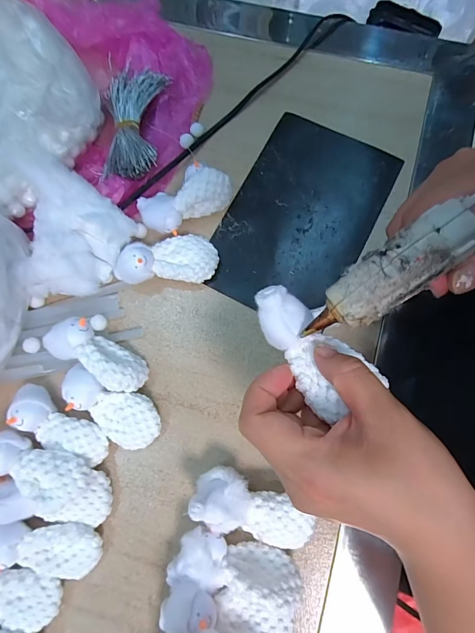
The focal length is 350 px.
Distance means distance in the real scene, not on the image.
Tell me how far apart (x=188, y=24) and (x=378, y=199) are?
27.5 cm

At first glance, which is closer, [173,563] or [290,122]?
[173,563]

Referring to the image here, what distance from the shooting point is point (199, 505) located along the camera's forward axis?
0.777 feet

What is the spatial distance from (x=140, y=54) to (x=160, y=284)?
239 millimetres

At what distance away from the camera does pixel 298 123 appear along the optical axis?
352mm

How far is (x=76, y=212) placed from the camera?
11.48 inches

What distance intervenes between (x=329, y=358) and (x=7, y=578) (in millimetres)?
276

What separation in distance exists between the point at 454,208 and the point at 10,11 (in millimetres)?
361

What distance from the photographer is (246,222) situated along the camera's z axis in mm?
328

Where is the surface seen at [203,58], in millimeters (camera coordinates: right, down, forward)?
(-35, -268, 366)

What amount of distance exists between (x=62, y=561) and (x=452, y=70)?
56.5cm

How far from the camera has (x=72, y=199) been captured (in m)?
0.291

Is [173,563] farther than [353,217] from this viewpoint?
No

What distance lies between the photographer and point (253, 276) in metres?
0.317

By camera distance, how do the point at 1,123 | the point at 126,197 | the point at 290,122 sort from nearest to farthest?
the point at 1,123, the point at 126,197, the point at 290,122

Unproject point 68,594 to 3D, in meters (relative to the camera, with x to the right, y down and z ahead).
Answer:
(-0.127, 0.209, 0.264)

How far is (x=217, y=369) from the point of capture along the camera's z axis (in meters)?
0.300

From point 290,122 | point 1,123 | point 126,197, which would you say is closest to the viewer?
point 1,123

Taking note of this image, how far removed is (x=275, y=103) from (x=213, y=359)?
0.264 meters

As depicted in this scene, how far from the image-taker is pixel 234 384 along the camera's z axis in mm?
297

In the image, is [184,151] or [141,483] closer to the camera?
[141,483]

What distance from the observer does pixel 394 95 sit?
0.358m

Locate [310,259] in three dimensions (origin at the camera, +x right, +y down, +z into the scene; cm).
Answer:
(6.6, -5.2, 32.0)
